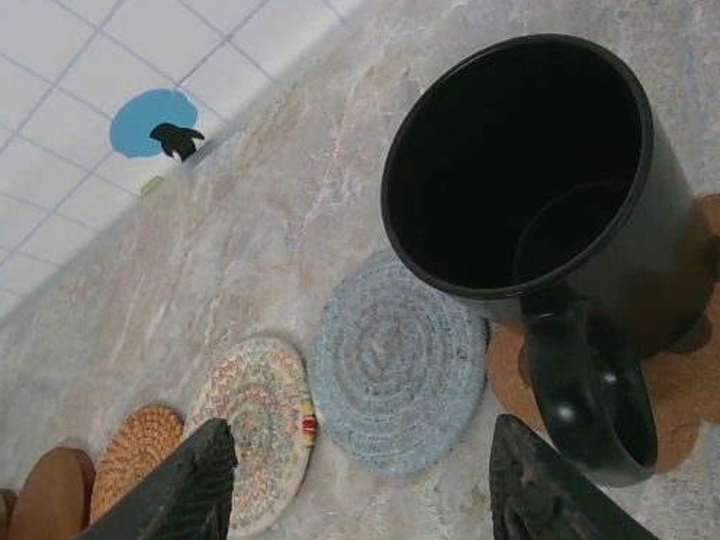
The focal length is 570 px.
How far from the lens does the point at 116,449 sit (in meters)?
0.400

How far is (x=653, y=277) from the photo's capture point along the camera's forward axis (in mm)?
158

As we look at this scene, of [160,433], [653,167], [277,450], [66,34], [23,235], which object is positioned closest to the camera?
[653,167]

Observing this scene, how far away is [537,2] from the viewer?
300mm

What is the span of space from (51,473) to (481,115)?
0.422m

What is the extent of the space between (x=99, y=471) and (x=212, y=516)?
376 mm

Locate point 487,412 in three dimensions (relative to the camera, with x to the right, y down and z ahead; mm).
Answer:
(54, 61, 246)

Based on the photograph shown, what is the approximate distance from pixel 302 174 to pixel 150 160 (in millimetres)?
219

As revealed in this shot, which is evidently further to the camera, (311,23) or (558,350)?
(311,23)

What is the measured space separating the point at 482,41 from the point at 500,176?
0.136 m

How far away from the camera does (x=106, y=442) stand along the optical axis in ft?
1.384

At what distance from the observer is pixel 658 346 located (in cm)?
19.9

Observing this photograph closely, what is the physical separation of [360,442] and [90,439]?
266mm

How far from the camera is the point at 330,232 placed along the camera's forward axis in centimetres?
34.3

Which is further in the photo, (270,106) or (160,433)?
(270,106)

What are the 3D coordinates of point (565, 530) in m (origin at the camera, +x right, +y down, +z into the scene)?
(0.022, 0.028, 0.064)

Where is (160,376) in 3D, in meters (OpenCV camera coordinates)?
(-0.142, 0.076, 0.405)

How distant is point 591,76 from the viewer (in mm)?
160

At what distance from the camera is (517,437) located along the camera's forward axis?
8.4cm

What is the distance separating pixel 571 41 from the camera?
0.502 ft

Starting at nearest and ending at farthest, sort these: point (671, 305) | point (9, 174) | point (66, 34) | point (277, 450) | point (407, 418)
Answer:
1. point (671, 305)
2. point (407, 418)
3. point (277, 450)
4. point (66, 34)
5. point (9, 174)

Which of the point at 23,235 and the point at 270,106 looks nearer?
the point at 270,106

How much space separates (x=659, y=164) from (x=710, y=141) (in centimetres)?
11.2
